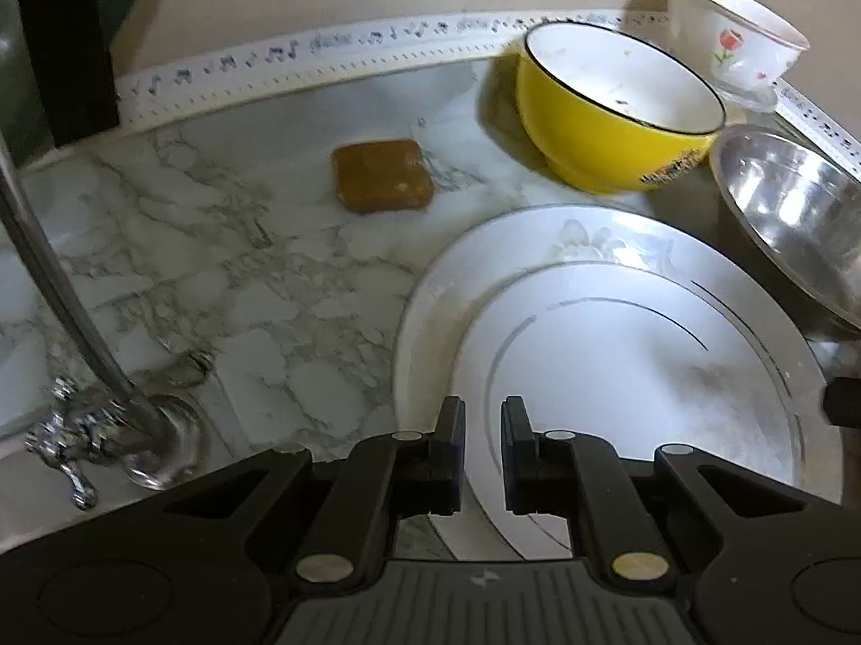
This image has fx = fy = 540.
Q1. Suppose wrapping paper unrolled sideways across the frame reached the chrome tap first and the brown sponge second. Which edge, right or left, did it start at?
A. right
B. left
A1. B.

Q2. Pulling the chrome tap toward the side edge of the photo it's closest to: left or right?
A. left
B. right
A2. A.

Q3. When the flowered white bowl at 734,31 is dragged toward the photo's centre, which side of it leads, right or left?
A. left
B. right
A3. A.

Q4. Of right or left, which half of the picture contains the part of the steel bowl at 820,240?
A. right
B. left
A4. A.

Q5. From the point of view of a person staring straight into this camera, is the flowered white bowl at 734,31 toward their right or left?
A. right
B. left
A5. B.

